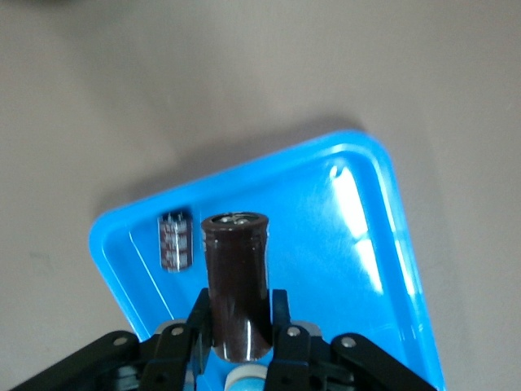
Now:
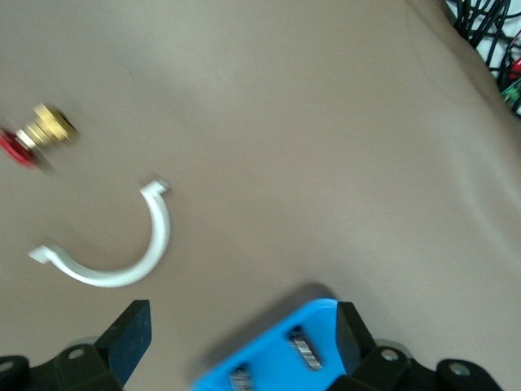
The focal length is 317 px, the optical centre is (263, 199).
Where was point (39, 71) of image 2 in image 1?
out of view
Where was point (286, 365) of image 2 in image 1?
hidden
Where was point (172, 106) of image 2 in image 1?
out of view
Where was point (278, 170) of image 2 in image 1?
out of view
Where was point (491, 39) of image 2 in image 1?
out of view
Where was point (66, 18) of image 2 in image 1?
out of view
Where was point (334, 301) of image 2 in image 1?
[375, 146]
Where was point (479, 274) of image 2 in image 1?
out of view
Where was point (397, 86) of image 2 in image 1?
out of view
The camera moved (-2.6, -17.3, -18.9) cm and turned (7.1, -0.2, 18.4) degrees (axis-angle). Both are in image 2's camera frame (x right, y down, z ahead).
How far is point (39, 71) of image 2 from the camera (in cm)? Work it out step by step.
In image 1: out of view, so can't triangulate
Estimated depth ≈ 38.9 cm
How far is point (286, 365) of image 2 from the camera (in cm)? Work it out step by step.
In image 1: hidden, so can't triangulate
Estimated depth ≈ 47.4 cm
